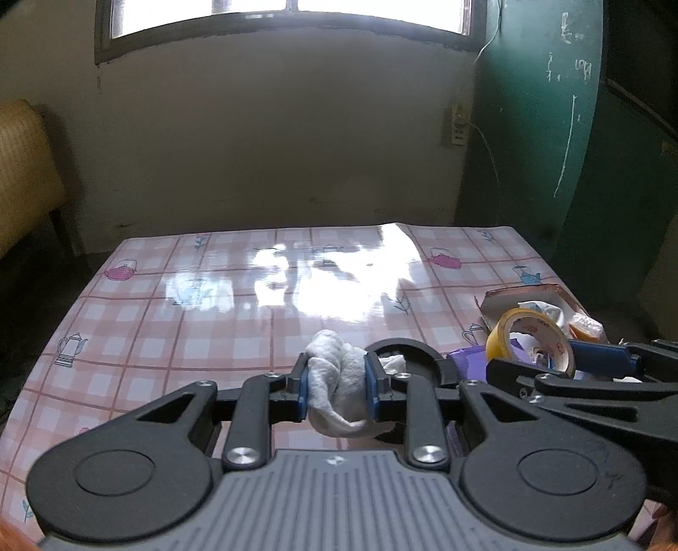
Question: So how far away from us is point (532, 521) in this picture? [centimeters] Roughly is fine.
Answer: 4 cm

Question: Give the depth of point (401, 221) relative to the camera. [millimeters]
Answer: 1282 mm

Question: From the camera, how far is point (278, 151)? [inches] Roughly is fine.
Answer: 40 in

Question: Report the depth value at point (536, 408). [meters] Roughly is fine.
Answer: 0.07 m

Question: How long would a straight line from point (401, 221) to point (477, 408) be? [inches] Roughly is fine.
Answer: 50 in

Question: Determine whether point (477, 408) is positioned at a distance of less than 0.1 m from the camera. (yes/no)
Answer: yes

